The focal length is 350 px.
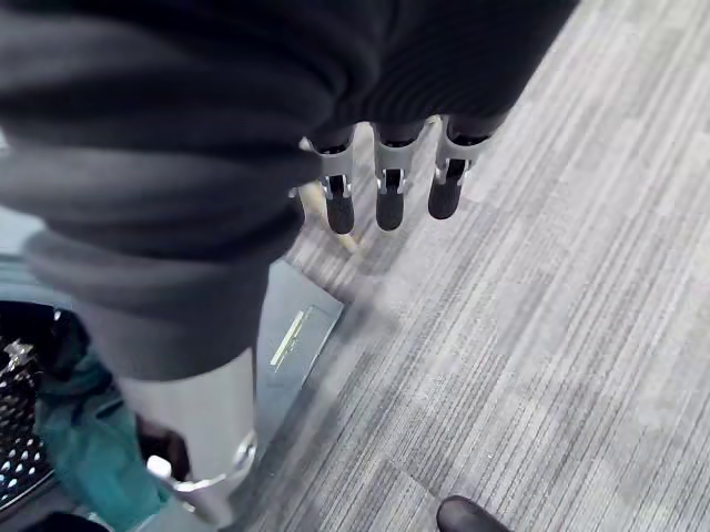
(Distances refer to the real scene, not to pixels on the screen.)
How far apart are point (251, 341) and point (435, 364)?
59.5 centimetres

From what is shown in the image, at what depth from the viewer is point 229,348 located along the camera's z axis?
0.065 m

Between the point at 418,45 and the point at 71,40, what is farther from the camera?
the point at 418,45

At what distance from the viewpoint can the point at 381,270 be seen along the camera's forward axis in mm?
727

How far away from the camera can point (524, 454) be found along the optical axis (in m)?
0.525

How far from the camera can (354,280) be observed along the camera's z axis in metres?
0.741

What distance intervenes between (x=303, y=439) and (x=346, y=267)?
13.86 inches

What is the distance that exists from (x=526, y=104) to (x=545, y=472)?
27.93 inches

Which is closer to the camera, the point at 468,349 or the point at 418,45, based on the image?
the point at 418,45

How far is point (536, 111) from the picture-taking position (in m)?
0.738

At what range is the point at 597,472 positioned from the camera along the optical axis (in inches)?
19.21

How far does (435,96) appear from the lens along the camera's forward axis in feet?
0.267

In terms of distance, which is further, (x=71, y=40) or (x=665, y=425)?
(x=665, y=425)

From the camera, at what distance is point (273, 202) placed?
5.9 cm

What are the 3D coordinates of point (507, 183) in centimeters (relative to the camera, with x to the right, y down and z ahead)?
(33.8, -19.9, 70.1)

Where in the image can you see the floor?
(533, 277)

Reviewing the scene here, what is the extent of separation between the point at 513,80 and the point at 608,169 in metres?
0.740

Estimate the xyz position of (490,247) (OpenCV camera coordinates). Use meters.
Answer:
(0.289, -0.067, 0.663)
